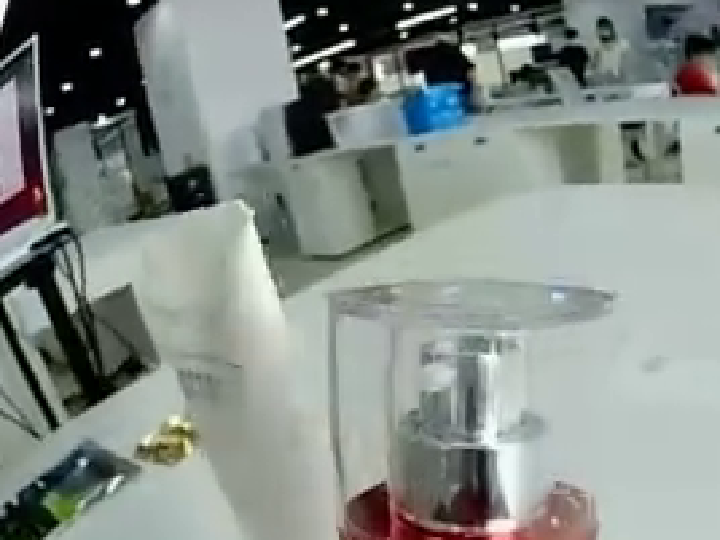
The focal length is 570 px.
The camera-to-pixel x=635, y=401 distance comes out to 31.3 cm.
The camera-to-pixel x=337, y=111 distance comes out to 382.3 cm.
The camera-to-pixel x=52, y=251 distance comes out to 58.7 cm.
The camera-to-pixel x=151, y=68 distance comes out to 469.3 cm.
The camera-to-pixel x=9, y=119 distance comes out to 60.9 cm.
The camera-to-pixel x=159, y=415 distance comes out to 49.6 cm.
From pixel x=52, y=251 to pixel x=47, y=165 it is 10.7 cm.
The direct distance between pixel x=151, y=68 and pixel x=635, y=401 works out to 522.0 cm.
